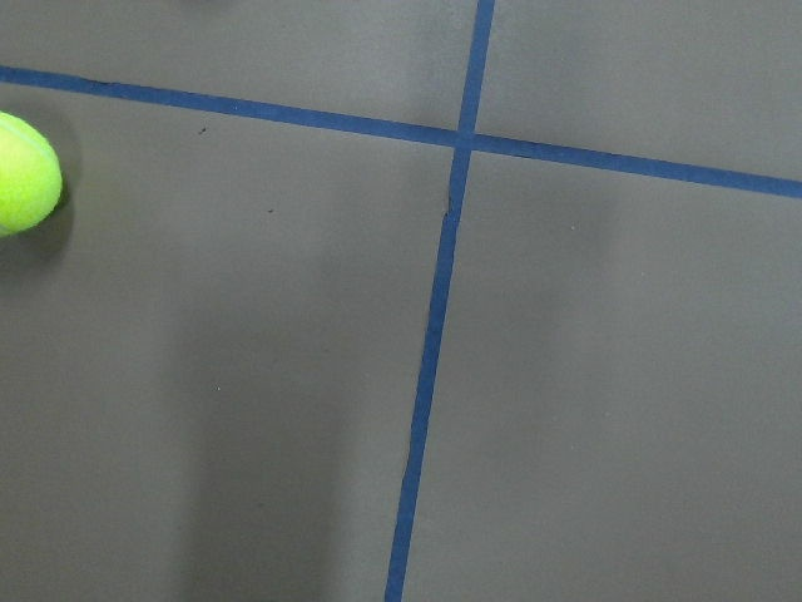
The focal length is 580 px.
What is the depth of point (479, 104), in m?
0.350
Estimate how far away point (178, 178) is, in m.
0.353
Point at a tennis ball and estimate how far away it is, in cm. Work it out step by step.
Position in the image: (29, 162)
Edges: (31, 127), (31, 227)
Size in pixels = 227 - 127 = 100 px
True size ≈ 5.5 cm
Depth = focal length * true size / size in pixels = 580 * 5.5 / 100 = 31.9 cm
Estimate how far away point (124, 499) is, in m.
0.349
